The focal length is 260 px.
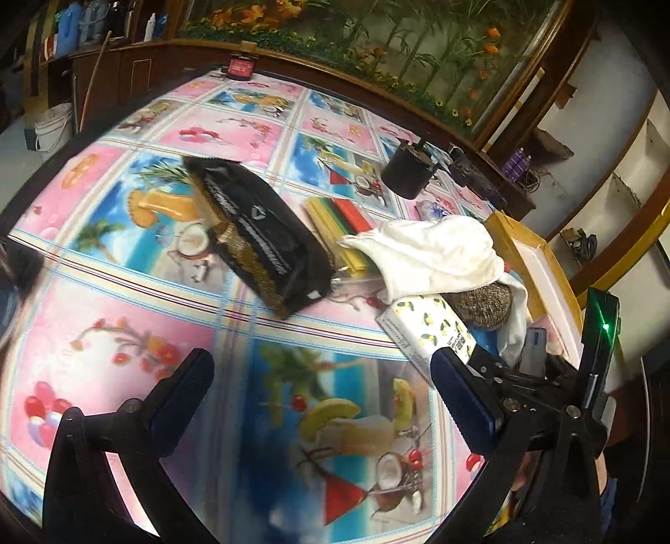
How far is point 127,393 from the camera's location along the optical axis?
93 millimetres

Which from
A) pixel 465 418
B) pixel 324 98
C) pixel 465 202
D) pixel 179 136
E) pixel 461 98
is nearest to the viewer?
pixel 465 418

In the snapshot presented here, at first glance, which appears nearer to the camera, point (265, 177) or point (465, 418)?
point (465, 418)

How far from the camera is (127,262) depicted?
131 millimetres

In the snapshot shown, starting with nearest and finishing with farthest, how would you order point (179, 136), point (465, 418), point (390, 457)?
point (465, 418)
point (390, 457)
point (179, 136)

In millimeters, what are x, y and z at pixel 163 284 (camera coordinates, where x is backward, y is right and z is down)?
(-136, -95, 6)

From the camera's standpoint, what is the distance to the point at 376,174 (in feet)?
1.052

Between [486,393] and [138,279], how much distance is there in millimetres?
183

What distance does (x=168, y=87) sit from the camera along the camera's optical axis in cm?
28.1

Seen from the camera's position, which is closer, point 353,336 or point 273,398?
point 273,398

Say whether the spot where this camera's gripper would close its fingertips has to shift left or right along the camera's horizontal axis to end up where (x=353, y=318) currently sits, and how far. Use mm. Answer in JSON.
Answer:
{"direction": "right", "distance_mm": 22}

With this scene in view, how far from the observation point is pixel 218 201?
15.2 cm

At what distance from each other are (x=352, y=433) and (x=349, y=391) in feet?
0.087

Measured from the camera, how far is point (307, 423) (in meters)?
0.123

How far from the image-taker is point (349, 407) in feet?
0.449

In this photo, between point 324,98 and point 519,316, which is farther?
point 324,98

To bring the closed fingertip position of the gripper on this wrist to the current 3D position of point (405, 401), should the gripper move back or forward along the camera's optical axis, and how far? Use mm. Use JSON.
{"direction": "forward", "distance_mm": 21}

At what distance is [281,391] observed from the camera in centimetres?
12.9

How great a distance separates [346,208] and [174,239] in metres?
0.138

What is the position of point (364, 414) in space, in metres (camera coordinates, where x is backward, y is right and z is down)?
(-0.138, 0.026, 0.084)

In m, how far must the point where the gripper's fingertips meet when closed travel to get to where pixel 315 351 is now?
0.024

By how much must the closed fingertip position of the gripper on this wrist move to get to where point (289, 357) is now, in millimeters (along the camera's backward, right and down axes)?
(-12, -18, 13)

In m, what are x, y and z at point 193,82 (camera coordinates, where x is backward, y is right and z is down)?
(-0.323, -0.230, -0.344)

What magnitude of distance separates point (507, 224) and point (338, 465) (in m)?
0.468

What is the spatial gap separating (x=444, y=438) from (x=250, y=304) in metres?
0.166

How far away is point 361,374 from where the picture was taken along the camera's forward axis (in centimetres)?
15.3

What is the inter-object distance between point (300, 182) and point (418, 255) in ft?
0.449
